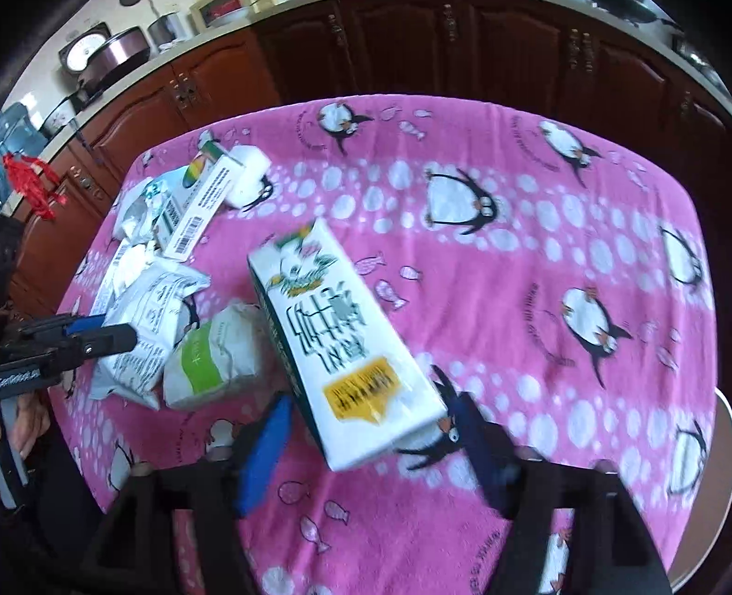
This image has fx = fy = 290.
The point at <315, 198> and the point at <363, 256>: which one is nearer to the camera?
From the camera's viewpoint, the closer of the point at <315, 198> and the point at <363, 256> is the point at <363, 256>.
Please tell me the depth of the point at <408, 267> as seen from the camera. Measure in cm.
The range from the camera to the point at <408, 267> is 17.7 centimeters.
Please give distance of the point at <408, 267> from the point at <376, 184>. Measure in cm.
A string stretched from the point at <408, 267> to the point at <376, 184> would measure 8.1 centimeters.
The point at <376, 184> or the point at <510, 167>, which one's closer?
In the comparison between the point at <510, 167> and the point at <376, 184>, the closer to the camera is the point at <510, 167>.
